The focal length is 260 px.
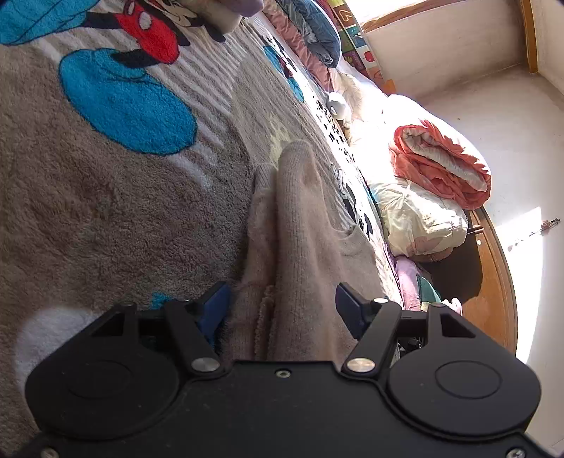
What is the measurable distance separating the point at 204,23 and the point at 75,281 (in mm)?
354

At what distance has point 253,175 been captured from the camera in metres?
0.238

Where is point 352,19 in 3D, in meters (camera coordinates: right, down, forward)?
(0.423, -1.269, 1.197)

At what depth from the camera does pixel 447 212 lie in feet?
2.938

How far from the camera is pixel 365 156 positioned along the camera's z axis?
1030 mm

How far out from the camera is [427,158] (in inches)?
36.38

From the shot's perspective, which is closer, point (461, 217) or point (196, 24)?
point (196, 24)

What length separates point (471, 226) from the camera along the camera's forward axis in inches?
43.38

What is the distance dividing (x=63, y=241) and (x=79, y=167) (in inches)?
1.46

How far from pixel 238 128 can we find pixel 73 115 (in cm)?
16.5

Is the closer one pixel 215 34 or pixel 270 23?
pixel 215 34

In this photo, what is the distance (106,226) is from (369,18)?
1.854 m

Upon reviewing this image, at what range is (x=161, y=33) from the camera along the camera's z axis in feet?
0.573

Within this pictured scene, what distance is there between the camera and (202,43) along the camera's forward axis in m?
0.237

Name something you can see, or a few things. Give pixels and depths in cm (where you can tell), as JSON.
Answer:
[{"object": "cartoon-mouse blanket", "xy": [106, 211], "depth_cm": 10.1}, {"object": "rolled orange quilt", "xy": [441, 166], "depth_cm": 91.9}, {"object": "folded cream sweater", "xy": [300, 247]}]

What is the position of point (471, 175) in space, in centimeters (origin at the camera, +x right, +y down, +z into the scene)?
(80.0, -21.8, 89.1)

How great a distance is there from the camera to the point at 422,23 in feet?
3.879

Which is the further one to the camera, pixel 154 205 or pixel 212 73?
pixel 212 73
